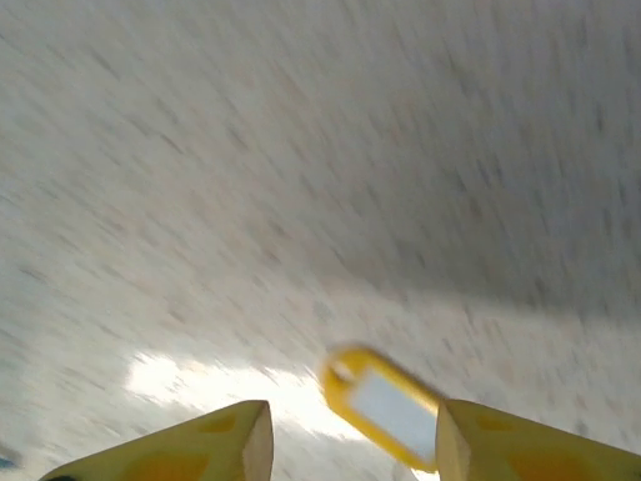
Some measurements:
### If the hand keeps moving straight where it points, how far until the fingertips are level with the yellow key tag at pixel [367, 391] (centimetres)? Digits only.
4.5

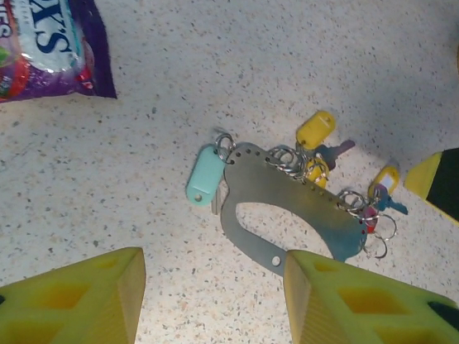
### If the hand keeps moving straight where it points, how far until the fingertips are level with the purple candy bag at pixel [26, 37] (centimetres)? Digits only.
14.0

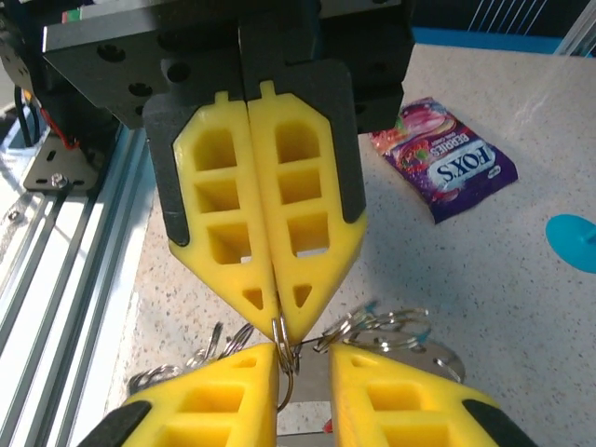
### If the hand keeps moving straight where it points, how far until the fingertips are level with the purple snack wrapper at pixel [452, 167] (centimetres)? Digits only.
31.7

